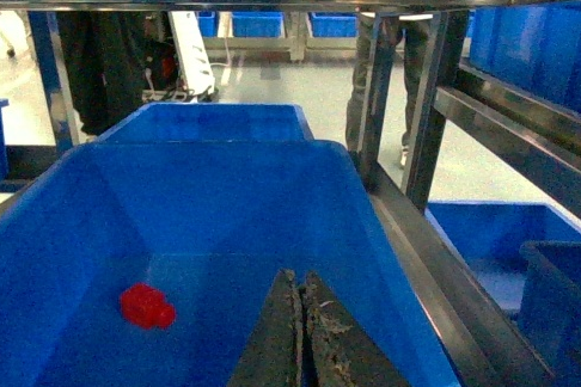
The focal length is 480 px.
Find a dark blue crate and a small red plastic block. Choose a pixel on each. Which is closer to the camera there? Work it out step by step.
Dark blue crate: at (159, 121), depth ≈ 102.2 cm
Small red plastic block: at (146, 308), depth ≈ 51.9 cm
Compare the depths: 51.9 < 102.2
Closer to the camera: small red plastic block
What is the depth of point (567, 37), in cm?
67.3
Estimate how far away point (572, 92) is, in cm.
64.1
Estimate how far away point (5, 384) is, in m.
0.390
